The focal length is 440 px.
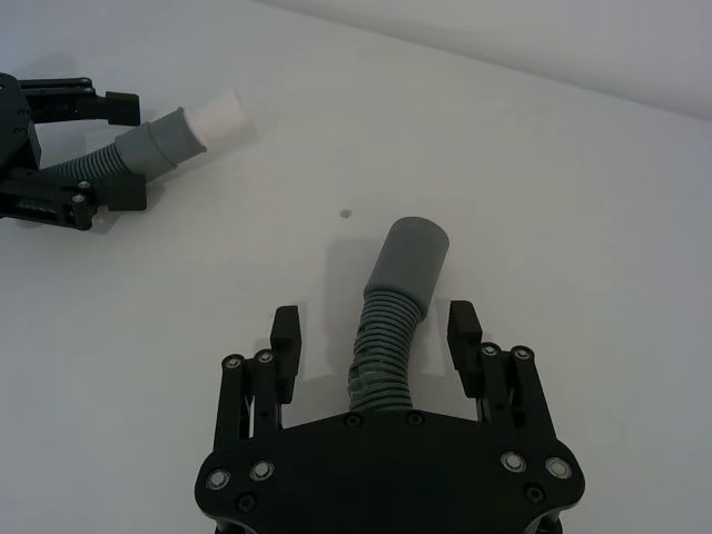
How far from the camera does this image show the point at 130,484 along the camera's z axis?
6.75 inches

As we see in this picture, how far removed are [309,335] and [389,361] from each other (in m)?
0.059

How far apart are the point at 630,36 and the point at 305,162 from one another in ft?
0.760

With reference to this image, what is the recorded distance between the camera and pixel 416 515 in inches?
3.75

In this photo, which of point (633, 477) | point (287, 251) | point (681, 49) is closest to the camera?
point (633, 477)

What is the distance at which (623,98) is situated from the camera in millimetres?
314

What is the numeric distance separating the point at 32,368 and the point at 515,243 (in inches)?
9.41

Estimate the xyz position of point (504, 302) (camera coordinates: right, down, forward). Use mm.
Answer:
(70, 17, 210)

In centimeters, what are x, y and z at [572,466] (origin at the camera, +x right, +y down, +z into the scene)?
(5.2, 4.9, 10.6)

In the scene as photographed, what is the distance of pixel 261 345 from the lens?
0.197 meters

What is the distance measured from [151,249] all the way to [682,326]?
0.266 metres

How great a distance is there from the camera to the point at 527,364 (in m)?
0.145

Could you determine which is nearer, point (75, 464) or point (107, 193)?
point (75, 464)

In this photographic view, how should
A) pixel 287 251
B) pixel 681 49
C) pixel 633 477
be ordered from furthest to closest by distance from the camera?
pixel 681 49, pixel 287 251, pixel 633 477

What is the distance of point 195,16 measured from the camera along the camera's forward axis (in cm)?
36.0

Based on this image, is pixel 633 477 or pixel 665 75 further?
pixel 665 75

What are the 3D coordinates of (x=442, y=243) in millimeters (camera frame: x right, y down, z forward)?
(38, -11, 198)

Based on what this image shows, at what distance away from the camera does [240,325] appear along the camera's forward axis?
0.203 m

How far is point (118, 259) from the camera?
0.227 metres

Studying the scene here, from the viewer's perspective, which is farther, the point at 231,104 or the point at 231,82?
the point at 231,82

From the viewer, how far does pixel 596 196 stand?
240 millimetres

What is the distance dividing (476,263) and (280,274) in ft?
0.323

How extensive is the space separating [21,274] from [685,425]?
12.64 inches
